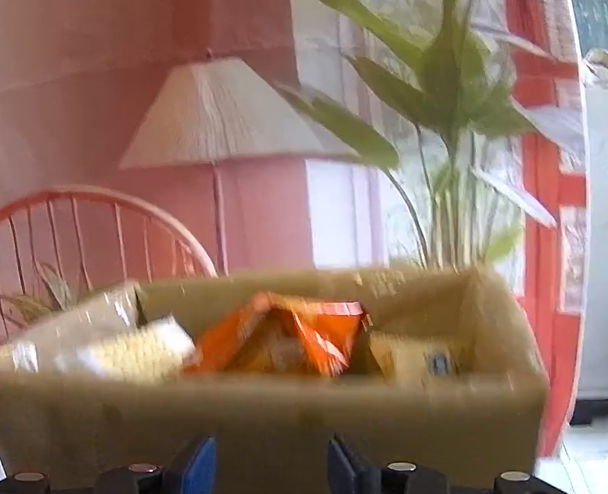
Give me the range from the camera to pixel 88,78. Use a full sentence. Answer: The distance from the camera to pixel 88,78 is 580 mm.
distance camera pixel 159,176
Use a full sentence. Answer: The distance from the camera to pixel 159,176 comes out to 608 mm.
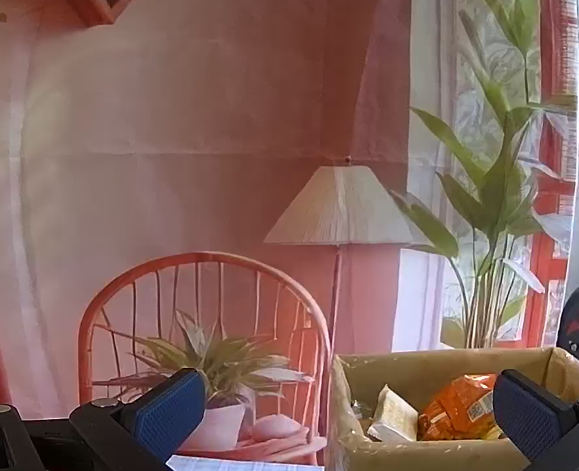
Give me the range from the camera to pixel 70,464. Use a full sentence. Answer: The distance from the camera to pixel 70,464 is 87 mm.
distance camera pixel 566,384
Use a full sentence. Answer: The distance from the camera to pixel 566,384 comes out to 496 mm.
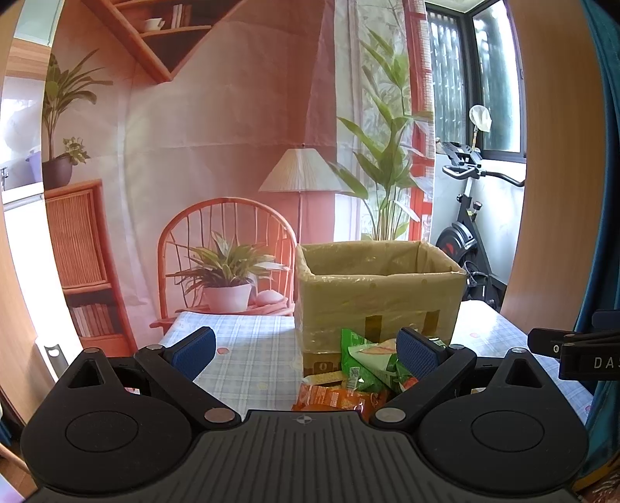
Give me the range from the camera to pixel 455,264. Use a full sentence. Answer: The distance from the camera to pixel 455,264 is 494 mm.
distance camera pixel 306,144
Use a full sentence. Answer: The distance from the camera to pixel 306,144 comes out to 744 mm.
